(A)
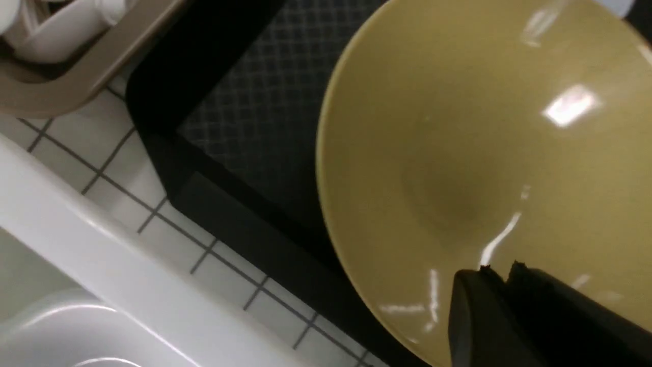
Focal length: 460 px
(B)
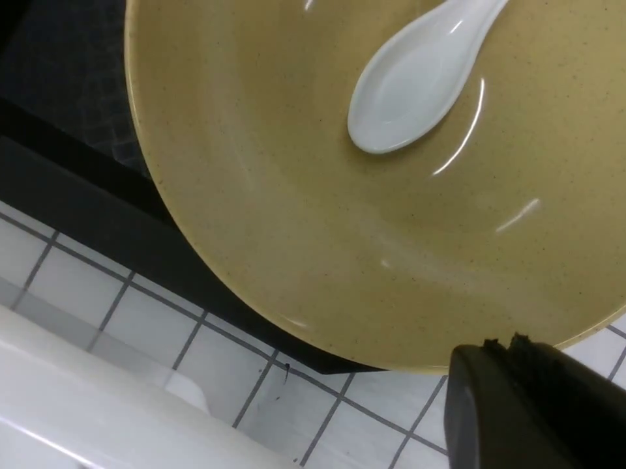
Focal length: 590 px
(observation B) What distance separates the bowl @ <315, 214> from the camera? 25 centimetres
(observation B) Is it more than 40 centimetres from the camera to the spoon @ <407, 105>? no
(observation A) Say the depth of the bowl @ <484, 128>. 28 centimetres
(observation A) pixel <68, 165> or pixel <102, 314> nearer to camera pixel <102, 314>
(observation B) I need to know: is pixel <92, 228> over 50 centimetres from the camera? no
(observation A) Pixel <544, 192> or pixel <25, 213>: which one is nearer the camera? pixel <25, 213>
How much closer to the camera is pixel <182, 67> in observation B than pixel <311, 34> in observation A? 9 centimetres
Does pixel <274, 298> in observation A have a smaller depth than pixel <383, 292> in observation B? no
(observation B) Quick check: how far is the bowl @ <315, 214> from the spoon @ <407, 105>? 6 centimetres
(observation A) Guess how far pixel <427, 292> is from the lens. 25 centimetres
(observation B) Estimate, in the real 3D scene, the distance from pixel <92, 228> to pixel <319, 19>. 13 centimetres
